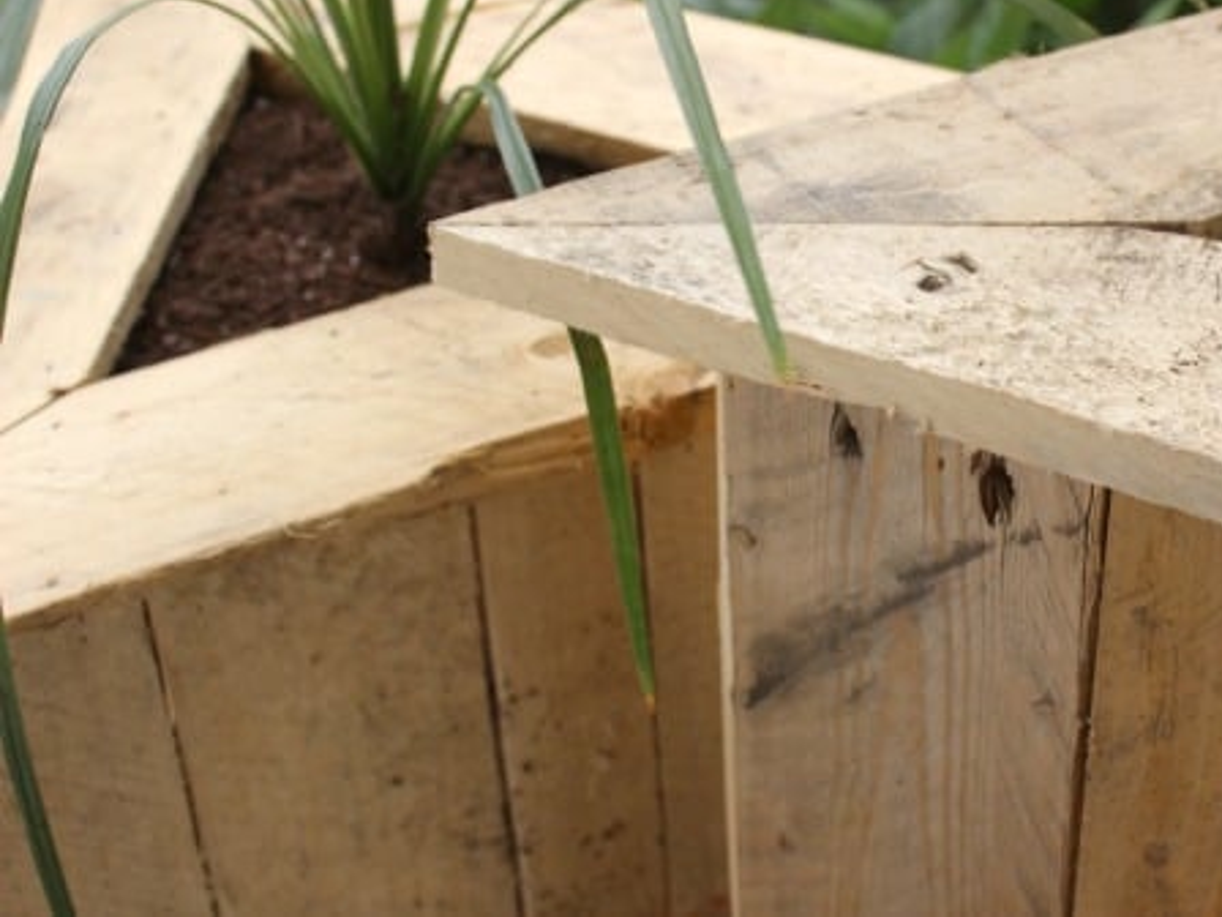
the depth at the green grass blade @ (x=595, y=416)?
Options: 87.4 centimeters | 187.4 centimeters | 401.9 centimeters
87.4 centimeters
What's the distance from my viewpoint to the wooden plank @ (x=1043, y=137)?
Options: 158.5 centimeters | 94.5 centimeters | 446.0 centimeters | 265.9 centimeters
94.5 centimeters
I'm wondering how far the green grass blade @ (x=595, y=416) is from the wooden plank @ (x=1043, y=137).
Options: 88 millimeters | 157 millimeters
157 millimeters
